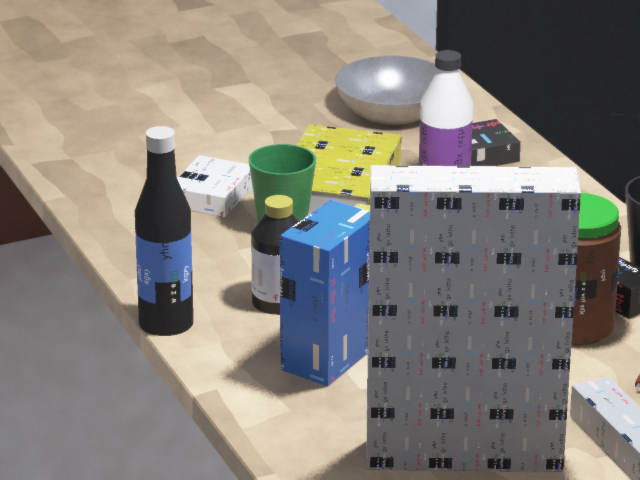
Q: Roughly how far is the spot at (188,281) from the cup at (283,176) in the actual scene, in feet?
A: 0.7 ft
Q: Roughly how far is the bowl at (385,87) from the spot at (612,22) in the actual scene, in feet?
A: 3.3 ft
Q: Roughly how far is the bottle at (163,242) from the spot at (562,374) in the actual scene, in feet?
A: 1.6 ft
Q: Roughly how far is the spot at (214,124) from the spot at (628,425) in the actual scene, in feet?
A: 2.9 ft
